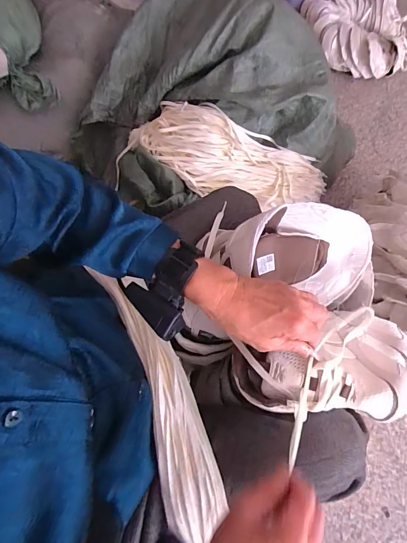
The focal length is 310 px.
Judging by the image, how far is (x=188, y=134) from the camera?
2.390ft

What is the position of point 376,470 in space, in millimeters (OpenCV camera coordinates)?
(423, 481, 739)

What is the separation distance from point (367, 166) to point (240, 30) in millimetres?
623

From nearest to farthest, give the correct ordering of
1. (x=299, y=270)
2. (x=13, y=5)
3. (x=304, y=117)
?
(x=299, y=270), (x=304, y=117), (x=13, y=5)

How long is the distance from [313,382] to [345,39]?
118.3cm

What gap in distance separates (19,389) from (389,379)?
1.207ft

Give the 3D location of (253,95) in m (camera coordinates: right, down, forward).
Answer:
(0.114, -0.393, 0.669)

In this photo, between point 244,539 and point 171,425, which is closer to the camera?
point 244,539

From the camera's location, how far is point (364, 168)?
1015mm

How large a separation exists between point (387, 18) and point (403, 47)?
0.470 ft

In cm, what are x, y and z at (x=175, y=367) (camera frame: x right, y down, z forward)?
(-3.5, 12.9, 43.3)

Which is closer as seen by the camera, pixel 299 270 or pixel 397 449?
pixel 299 270

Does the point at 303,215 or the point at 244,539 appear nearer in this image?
the point at 244,539

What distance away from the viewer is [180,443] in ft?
1.25

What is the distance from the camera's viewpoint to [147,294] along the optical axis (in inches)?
13.61

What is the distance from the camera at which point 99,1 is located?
34.04 inches

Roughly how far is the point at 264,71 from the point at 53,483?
0.79 metres

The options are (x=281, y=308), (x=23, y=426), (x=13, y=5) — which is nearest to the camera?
(x=23, y=426)

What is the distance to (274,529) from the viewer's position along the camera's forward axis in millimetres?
259

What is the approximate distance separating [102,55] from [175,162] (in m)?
0.42

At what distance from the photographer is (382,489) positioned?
72.8cm

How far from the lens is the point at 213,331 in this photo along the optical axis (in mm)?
476

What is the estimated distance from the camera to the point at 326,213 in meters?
0.39
